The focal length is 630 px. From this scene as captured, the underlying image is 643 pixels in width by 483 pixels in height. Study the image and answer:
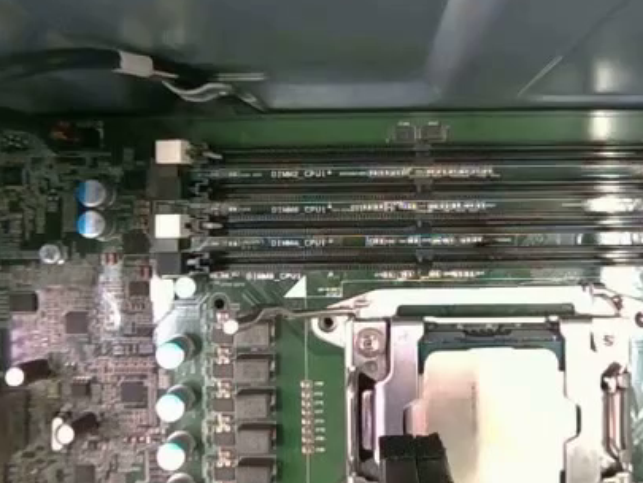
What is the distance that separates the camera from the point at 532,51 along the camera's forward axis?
0.133 meters

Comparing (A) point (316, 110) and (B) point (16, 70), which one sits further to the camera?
(A) point (316, 110)

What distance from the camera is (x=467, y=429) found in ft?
0.586

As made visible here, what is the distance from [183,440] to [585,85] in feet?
0.493

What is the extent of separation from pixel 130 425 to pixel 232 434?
0.031 m

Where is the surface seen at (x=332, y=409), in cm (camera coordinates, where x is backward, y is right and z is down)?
(-18.9, 0.4, 5.0)

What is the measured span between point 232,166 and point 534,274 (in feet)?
0.310

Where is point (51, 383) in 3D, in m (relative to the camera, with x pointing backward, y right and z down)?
(-0.196, -0.080, 0.042)

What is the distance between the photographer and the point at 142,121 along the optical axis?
192 mm

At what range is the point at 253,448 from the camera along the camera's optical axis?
18.4 cm

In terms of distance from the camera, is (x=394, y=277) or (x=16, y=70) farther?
(x=394, y=277)

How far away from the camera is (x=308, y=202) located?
0.615 feet

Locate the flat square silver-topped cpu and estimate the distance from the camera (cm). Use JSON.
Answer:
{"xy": [497, 420], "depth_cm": 17.8}

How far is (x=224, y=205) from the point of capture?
18.7cm

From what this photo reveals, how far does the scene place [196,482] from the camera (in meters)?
0.193

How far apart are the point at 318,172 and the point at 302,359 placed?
0.056m

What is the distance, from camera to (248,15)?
4.72 inches
